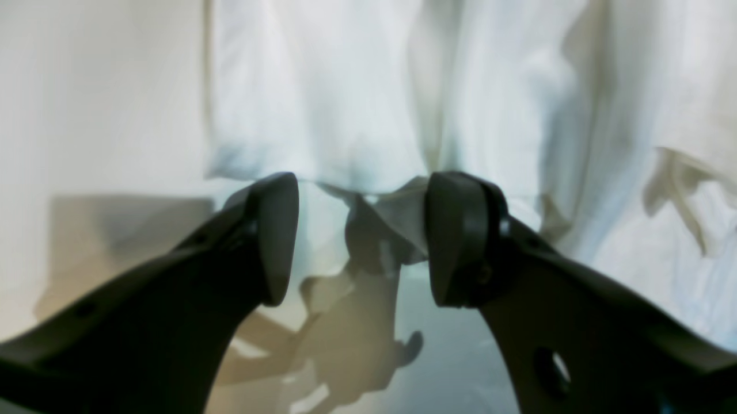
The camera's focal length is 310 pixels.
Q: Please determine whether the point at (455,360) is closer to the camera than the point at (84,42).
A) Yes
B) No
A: B) No
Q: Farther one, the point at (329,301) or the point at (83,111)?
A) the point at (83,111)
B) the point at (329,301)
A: B) the point at (329,301)
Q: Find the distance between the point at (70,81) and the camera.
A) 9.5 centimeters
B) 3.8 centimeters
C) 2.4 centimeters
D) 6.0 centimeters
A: A) 9.5 centimeters
